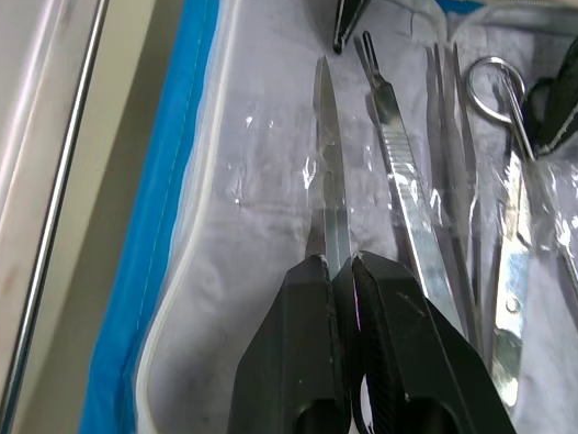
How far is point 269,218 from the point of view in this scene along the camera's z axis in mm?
115

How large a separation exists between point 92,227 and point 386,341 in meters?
0.10

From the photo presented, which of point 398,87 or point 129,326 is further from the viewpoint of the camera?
point 398,87

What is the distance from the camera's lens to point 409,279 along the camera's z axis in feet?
0.25

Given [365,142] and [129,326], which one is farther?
[365,142]

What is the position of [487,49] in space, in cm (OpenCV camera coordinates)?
(7.4, -6.2, 15.9)

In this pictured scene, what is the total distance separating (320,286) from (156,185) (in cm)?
5.7

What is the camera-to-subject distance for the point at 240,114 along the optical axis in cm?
13.0

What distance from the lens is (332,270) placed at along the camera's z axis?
108mm

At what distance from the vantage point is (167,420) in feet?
0.28

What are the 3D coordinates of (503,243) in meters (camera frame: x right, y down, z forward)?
(0.064, 0.008, 0.126)

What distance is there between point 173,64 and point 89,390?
9.1 centimetres

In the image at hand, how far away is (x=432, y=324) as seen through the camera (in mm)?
67

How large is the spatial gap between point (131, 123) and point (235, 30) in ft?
0.15

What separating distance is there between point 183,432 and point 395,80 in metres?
0.12

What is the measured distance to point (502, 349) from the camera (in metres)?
0.11

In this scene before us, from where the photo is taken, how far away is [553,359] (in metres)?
0.12

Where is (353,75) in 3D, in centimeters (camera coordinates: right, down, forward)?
(2.2, -4.8, 14.6)

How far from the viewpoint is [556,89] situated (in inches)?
5.79

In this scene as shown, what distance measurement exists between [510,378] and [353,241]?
0.06 m
